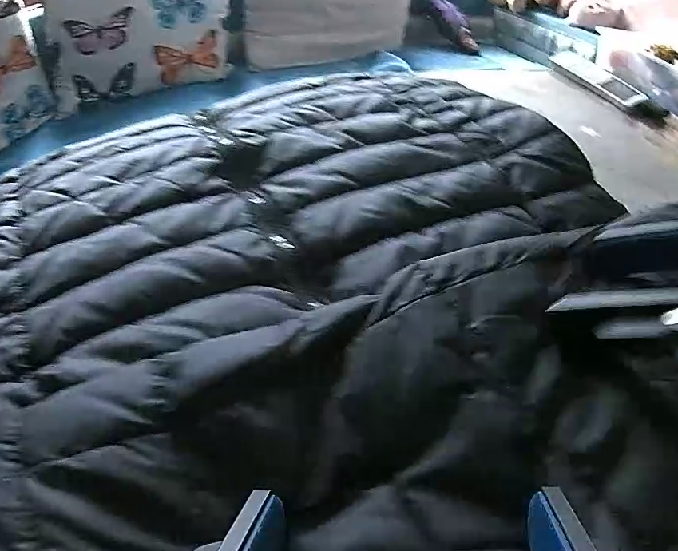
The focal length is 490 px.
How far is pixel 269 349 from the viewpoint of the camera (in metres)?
0.170

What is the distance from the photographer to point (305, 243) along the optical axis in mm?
214

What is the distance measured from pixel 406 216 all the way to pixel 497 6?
2164 mm

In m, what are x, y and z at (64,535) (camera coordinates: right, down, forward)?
(-0.082, 0.068, 0.110)

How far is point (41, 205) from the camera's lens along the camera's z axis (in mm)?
237

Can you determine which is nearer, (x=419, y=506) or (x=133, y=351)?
(x=419, y=506)

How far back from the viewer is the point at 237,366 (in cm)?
16.4

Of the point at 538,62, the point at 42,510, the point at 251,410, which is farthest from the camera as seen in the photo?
the point at 538,62

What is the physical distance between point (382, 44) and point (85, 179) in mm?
1666

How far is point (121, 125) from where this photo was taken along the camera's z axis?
1247mm

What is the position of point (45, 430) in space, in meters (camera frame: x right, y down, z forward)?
(-0.099, 0.045, 0.136)

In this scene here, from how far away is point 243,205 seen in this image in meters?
0.235

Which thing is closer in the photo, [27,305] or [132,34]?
[27,305]

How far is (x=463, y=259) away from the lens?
20.1cm

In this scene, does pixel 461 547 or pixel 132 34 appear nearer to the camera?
pixel 461 547

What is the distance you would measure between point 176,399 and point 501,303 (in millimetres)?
124

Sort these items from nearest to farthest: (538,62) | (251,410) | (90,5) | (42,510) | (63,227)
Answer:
(42,510) → (251,410) → (63,227) → (90,5) → (538,62)

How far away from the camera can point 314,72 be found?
59.96 inches

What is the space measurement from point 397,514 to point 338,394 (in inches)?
1.82

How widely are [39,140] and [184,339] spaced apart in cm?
143.5

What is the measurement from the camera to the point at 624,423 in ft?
0.461

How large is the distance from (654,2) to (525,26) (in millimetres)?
562

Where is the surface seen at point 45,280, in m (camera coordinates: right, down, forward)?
(-0.131, -0.004, 0.192)
